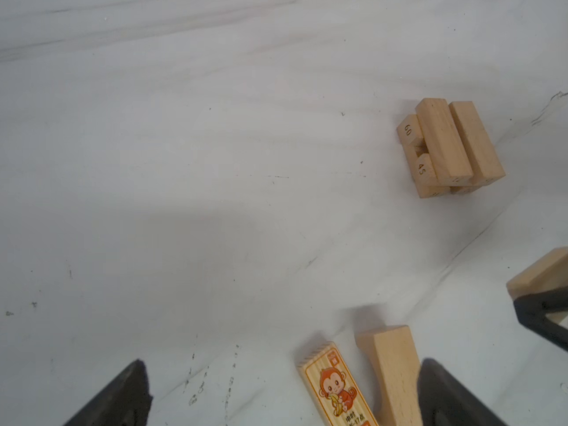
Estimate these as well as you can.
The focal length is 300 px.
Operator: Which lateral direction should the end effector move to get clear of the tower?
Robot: left
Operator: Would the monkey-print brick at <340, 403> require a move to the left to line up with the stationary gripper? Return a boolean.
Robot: true
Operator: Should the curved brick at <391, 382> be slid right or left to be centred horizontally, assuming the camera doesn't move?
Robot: left
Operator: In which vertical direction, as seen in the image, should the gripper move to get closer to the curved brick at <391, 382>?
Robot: down
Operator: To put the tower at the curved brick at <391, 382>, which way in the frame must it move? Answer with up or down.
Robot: down
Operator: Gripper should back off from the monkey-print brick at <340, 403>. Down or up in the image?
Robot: up
